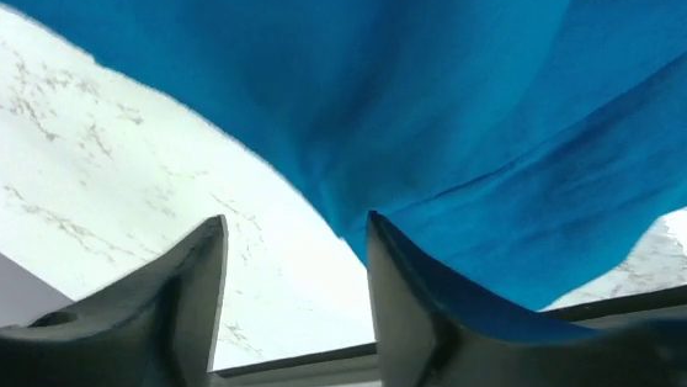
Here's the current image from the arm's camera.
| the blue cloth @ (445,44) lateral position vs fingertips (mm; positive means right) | 38 |
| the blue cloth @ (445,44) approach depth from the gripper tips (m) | 0.02 |
